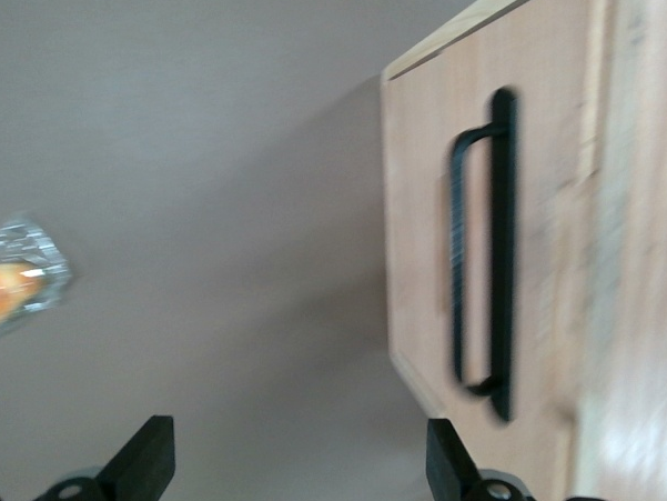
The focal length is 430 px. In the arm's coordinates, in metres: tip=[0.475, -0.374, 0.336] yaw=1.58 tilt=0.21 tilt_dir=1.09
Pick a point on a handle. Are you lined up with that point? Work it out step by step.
Handle: at (495, 387)
Where the gripper would land: (261, 237)
Offset right in the image ~ 0.122 m
Offset up in the image ~ -0.043 m
Image right, in the arm's axes = (cos(yaw), sin(yaw)) = (cos(1.58), sin(1.58)) = (-0.009, 1.000)
Image up, in the arm's axes = (-sin(yaw), cos(yaw)) = (-1.000, -0.009)
Move = offset right * image right + offset up * image up = 0.122 * (-0.009, 1.000) + (-0.043) * (-1.000, -0.009) = (0.042, 0.122) m
Goal = tip + move = (0.475, -0.374) + (0.042, 0.122) = (0.517, -0.252) m
Distance to move = sqrt(0.042**2 + 0.122**2) = 0.129 m
Lined up (within 0.02 m)? 0.129 >= 0.02, so no
